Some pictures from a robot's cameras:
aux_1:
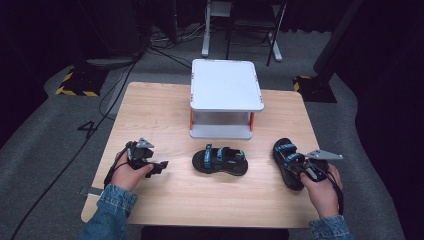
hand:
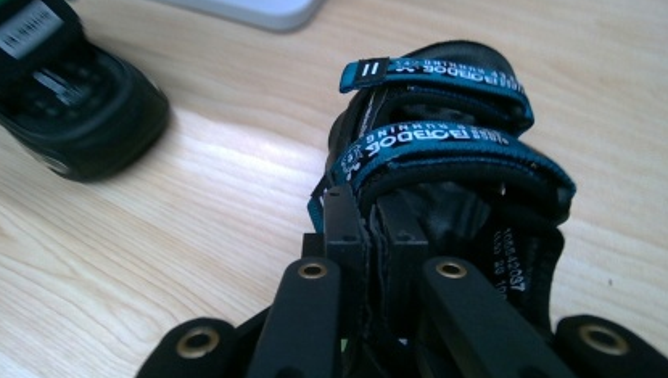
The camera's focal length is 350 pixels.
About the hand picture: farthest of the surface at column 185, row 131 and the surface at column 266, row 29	surface at column 266, row 29
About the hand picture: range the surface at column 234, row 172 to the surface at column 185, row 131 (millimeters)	44
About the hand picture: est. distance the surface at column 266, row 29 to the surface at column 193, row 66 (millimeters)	57
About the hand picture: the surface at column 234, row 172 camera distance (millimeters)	191
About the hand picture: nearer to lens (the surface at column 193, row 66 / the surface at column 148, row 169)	surface at column 148, row 169
